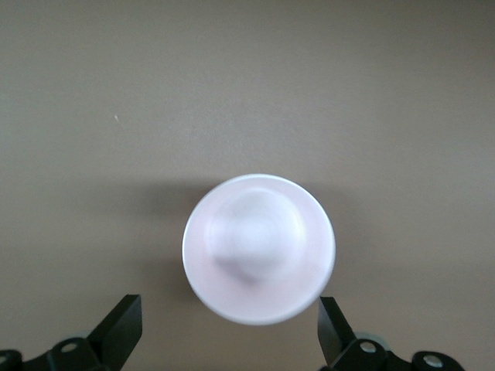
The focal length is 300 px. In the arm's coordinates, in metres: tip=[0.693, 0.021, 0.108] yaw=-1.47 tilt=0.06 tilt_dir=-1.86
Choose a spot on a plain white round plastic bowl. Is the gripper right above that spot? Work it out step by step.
Plain white round plastic bowl: at (258, 243)
Where the gripper would land: (232, 244)
Gap right in the picture ≈ 0.024 m
Gap up in the picture ≈ 0.000 m
Picture right, in the arm's axes = (cos(yaw), sin(yaw)) = (cos(-1.47), sin(-1.47)) = (0.101, -0.995)
Picture up, in the arm's axes = (-sin(yaw), cos(yaw)) = (0.995, 0.101)
Move = gap right * picture right + gap up * picture up = 0.024 * (0.101, -0.995) + 0.000 * (0.995, 0.101) = (0.002, -0.024) m
Goal = tip + move = (0.693, 0.021) + (0.002, -0.024) = (0.695, -0.003) m
Length of the move = sqrt(0.002^2 + (-0.024)^2) = 0.024 m
Lined up (within 0.02 m)? 0.024 >= 0.02, so no
